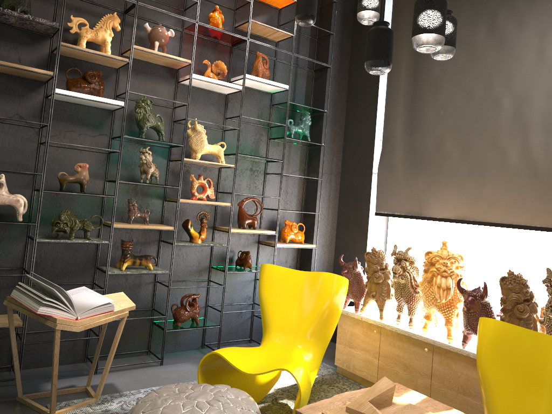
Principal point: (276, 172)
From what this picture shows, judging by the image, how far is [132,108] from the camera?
384cm

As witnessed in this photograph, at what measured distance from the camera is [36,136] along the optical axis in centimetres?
343

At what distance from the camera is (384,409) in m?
2.46

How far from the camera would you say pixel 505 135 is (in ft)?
11.7

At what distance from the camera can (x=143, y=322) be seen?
389cm

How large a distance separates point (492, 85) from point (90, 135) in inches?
123

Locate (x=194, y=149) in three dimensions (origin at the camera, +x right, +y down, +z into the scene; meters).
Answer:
(-0.67, -0.19, 3.94)

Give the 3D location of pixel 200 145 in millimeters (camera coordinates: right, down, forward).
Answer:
(-626, -225, 3940)

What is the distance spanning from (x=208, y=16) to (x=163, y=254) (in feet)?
6.79

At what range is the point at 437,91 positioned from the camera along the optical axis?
407 centimetres

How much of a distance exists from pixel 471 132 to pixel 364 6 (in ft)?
5.75

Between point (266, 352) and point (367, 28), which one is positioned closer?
point (266, 352)

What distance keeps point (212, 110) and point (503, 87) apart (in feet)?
7.84

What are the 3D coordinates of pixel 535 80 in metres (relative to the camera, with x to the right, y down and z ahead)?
(1.87, -0.67, 3.43)

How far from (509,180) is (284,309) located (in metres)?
1.89

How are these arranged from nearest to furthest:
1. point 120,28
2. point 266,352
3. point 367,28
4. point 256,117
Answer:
point 266,352, point 120,28, point 256,117, point 367,28

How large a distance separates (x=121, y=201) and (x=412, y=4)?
3143 millimetres

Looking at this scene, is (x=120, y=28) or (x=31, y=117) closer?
(x=31, y=117)

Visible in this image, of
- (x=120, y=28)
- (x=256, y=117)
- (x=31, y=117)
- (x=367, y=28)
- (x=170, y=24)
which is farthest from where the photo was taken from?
(x=367, y=28)

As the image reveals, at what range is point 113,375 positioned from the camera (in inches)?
135

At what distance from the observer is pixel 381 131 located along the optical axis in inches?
184

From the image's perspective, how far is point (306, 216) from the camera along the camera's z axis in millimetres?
4848
